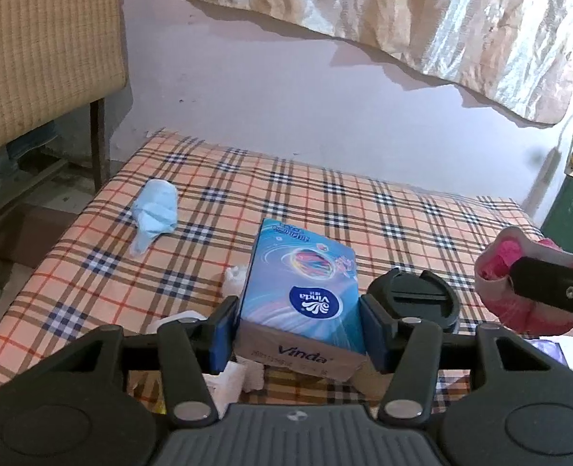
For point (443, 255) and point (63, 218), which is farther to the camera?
point (63, 218)

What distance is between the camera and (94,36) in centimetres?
72.4

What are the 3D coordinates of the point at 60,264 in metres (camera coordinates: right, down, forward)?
(-0.268, 0.039, 0.363)

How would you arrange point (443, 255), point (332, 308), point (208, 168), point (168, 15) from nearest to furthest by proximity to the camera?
1. point (332, 308)
2. point (443, 255)
3. point (208, 168)
4. point (168, 15)

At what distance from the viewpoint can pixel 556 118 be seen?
3.084ft

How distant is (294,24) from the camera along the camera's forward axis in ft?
2.88

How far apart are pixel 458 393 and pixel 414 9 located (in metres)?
0.97

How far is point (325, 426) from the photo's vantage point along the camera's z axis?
5.7 cm

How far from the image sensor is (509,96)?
93.0 cm

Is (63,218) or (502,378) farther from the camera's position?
(63,218)

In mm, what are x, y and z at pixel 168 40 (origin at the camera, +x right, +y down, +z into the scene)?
(-380, -602, 972)

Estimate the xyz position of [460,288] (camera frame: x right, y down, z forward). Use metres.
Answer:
(0.260, 0.085, 0.488)

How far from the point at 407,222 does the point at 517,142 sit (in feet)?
2.57

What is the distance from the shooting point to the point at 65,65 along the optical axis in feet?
2.19

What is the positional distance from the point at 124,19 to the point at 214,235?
93.3 centimetres

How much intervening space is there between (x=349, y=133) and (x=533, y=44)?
2.310 feet

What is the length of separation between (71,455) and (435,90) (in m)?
1.16

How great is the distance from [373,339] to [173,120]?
1165mm

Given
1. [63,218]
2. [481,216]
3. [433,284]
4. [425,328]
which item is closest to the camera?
[425,328]

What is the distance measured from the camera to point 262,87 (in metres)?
1.04

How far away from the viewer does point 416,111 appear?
3.373 feet

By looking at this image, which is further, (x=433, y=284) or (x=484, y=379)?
(x=433, y=284)

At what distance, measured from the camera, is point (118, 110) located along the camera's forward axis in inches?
43.90
